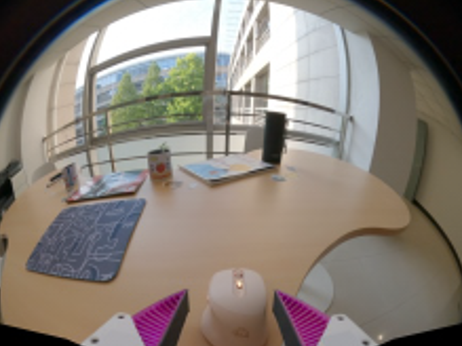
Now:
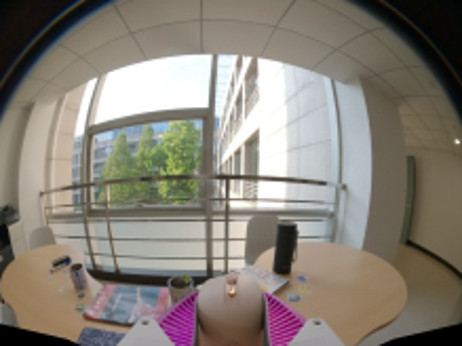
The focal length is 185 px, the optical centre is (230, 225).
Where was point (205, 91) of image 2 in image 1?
[208, 23]
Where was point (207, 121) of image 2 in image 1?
[209, 47]
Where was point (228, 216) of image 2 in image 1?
[229, 130]
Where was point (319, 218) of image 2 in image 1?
[325, 143]
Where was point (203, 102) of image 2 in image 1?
[205, 31]
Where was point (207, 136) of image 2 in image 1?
[210, 58]
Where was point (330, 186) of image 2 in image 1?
[337, 115]
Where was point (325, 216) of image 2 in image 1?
[332, 143]
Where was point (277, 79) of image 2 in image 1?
[286, 20]
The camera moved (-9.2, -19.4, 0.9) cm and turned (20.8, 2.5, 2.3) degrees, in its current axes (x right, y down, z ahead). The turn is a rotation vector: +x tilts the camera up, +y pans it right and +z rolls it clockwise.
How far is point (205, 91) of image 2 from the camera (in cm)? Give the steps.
Same point in image 1: (208, 23)
Lens distortion: too large to triangulate
Depth by eye ≈ 157.6 cm
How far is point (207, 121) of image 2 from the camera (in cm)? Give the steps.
Same point in image 1: (209, 47)
Lens distortion: too large to triangulate
Depth by eye ≈ 166.0 cm
